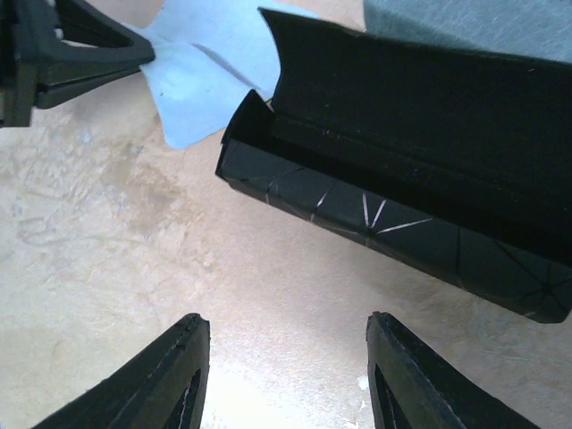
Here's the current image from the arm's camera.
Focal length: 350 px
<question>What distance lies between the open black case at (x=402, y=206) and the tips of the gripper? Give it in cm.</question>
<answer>7.6 centimeters</answer>
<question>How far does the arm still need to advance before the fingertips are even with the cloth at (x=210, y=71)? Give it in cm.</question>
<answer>17.8 centimeters</answer>
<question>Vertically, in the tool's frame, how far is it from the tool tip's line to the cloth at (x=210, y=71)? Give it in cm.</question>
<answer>Up 5.4 centimeters</answer>
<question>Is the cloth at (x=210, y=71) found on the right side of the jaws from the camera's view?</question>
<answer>No</answer>
